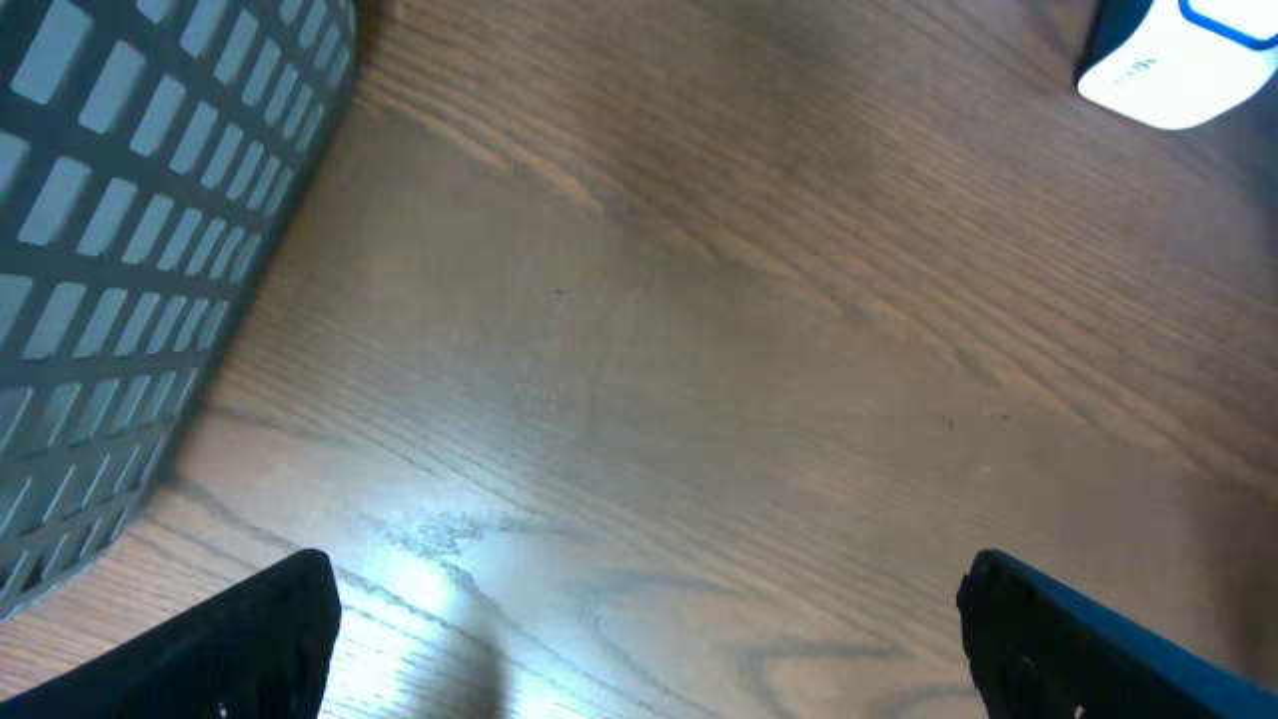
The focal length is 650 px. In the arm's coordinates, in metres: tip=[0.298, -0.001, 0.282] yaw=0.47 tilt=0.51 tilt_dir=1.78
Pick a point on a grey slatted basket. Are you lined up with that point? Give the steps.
Grey slatted basket: pixel (174, 96)
Going straight down, the gripper lands at: (569, 434)
Gap right in the image ≈ -0.137 m
Gap up in the image ≈ 0.125 m
Image right, in the arm's axes = (cos(yaw), sin(yaw)) = (cos(0.47), sin(0.47)) = (0.892, 0.453)
Image up, in the arm's axes = (-sin(yaw), cos(yaw)) = (-0.453, 0.892)
Move = gap right × image right + gap up × image up = -0.137 × (0.892, 0.453) + 0.125 × (-0.453, 0.892) = (-0.179, 0.049) m
Goal = tip + move = (0.298, -0.001) + (-0.179, 0.049) = (0.119, 0.048) m
Length of the move = √((-0.179)² + 0.049²) = 0.186 m
Lined up (within 0.02 m)? 0.186 ≥ 0.02, so no
